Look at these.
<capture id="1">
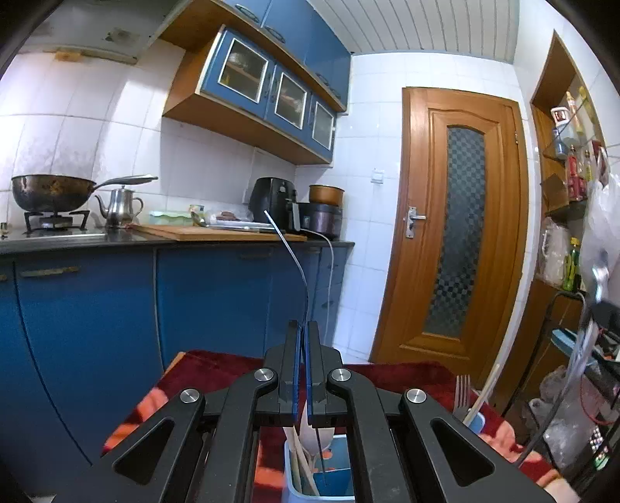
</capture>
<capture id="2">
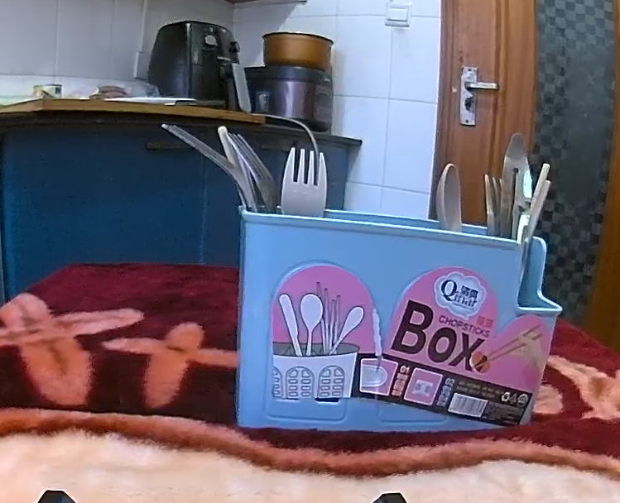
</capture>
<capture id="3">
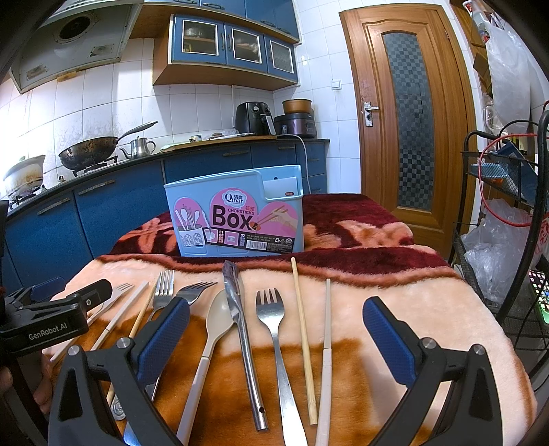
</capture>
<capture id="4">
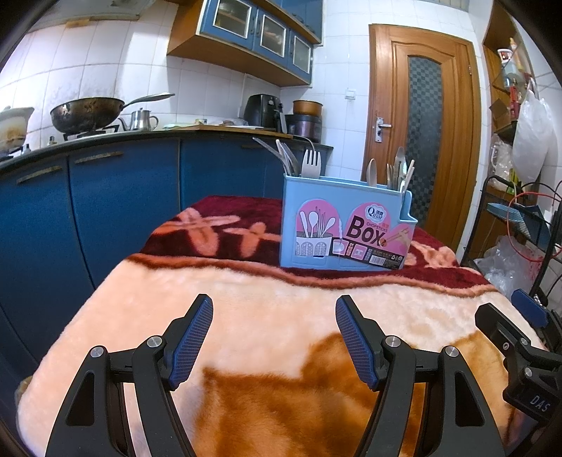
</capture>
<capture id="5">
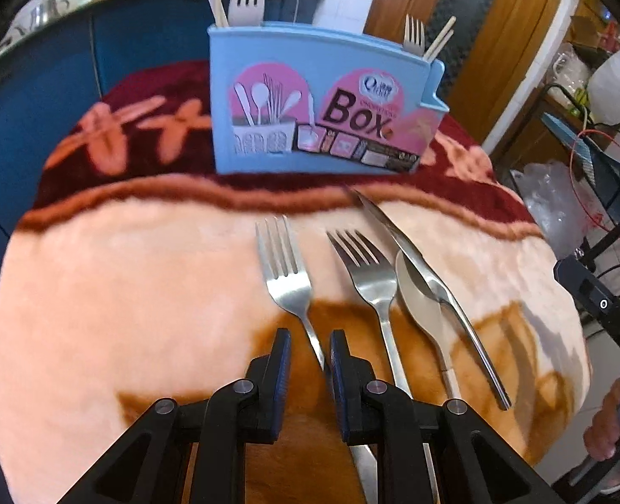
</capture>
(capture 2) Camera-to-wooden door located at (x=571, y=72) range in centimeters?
Seen from the camera, the wooden door located at (x=571, y=72) lies at a depth of 132 centimeters.
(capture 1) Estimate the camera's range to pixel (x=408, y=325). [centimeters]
The depth of pixel (x=408, y=325) is 131 centimeters.
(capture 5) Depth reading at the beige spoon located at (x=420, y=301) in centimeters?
Seen from the camera, the beige spoon located at (x=420, y=301) lies at a depth of 15 centimeters.
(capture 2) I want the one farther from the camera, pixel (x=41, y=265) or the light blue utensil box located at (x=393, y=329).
Between pixel (x=41, y=265) and the light blue utensil box located at (x=393, y=329), the more distant from the lens is pixel (x=41, y=265).
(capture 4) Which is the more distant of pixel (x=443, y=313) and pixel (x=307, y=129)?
Comparing how far pixel (x=443, y=313) and pixel (x=307, y=129) are from the camera, the farther is pixel (x=307, y=129).
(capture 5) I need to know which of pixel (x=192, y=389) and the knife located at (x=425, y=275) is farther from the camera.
Comparing how far pixel (x=192, y=389) and the knife located at (x=425, y=275) are from the camera, the farther is the knife located at (x=425, y=275).
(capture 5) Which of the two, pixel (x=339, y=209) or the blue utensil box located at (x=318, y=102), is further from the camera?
Measured from the camera, the farther of pixel (x=339, y=209) and the blue utensil box located at (x=318, y=102) is pixel (x=339, y=209).
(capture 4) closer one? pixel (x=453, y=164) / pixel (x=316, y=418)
From the camera's viewpoint, the closer of pixel (x=453, y=164) and pixel (x=316, y=418) is pixel (x=316, y=418).
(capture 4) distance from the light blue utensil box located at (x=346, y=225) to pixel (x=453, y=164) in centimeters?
The 3D distance between the light blue utensil box located at (x=346, y=225) and pixel (x=453, y=164) comes to 144 centimeters.
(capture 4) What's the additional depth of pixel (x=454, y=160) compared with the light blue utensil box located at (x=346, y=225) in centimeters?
The depth of pixel (x=454, y=160) exceeds that of the light blue utensil box located at (x=346, y=225) by 76 centimeters.
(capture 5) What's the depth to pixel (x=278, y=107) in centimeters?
Relative to the camera, pixel (x=278, y=107) sits at a depth of 15 centimeters.
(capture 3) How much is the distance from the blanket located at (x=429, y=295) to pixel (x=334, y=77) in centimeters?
Taking depth into account, the blanket located at (x=429, y=295) and pixel (x=334, y=77) are 168 centimeters apart.
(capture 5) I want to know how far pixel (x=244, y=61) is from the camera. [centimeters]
Pixel (x=244, y=61) is at a depth of 12 centimeters.
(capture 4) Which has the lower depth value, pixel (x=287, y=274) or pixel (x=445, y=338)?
Between pixel (x=287, y=274) and pixel (x=445, y=338), the one more in the foreground is pixel (x=445, y=338).
